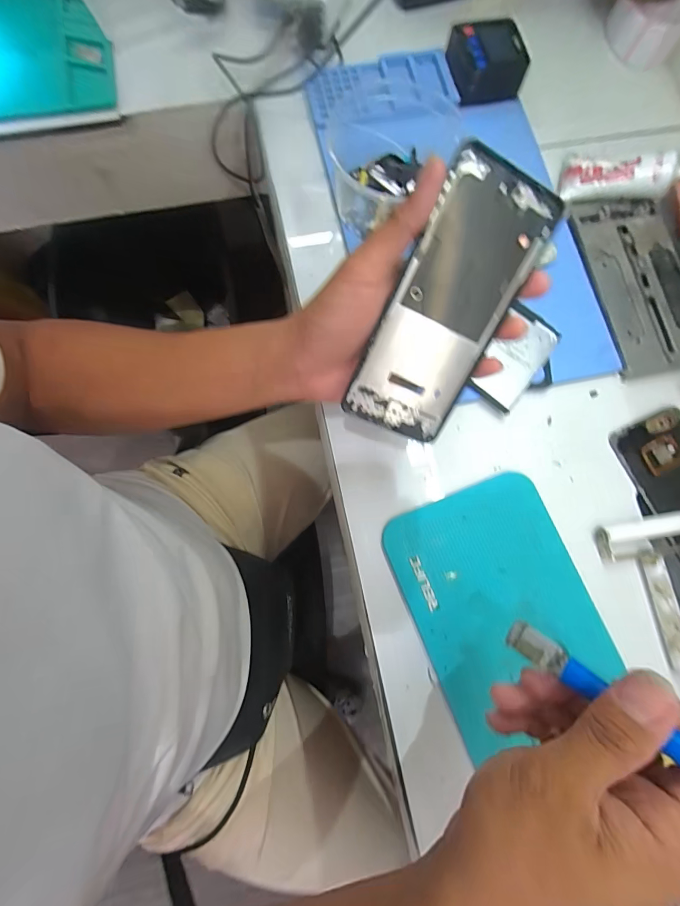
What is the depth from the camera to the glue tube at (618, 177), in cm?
36.6
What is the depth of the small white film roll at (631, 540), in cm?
32.0
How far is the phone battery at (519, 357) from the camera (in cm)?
34.1
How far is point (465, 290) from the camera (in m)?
0.233
